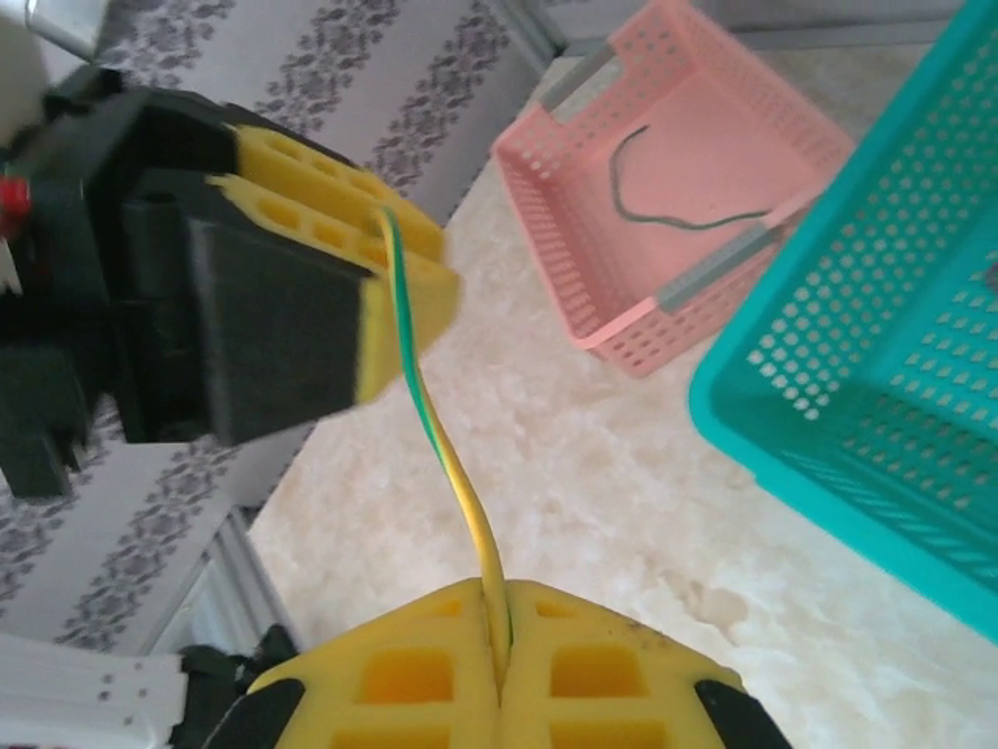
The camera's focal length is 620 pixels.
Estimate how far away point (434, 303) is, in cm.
15.1
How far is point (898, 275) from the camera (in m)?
0.357
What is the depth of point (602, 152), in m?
0.608
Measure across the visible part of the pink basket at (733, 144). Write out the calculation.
Physical span ≈ 21.9 cm
Opposite edges: (554, 296), (760, 60)
Span in the image = √((760 - 554)² + (296 - 60)²) = 313 px
